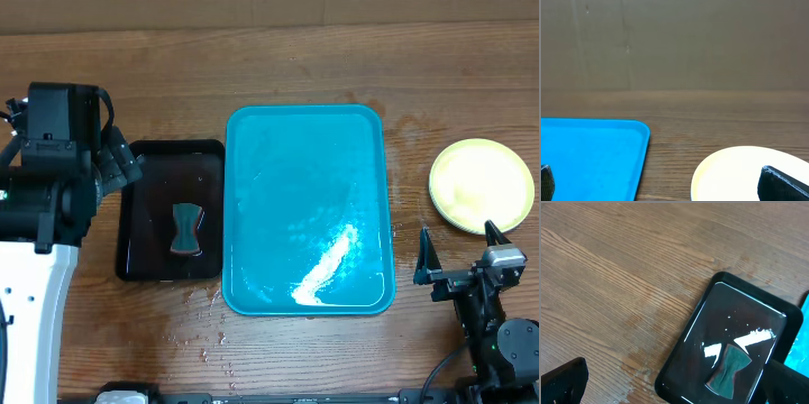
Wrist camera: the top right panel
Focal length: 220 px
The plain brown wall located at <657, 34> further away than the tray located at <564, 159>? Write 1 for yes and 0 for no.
1

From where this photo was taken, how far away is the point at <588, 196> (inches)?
approx. 11.6 in

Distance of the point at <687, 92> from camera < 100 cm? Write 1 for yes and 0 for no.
1

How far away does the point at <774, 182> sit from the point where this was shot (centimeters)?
approx. 8.7 cm

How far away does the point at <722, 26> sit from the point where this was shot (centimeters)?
approx. 55.7 cm

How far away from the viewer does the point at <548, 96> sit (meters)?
approx. 0.608 m

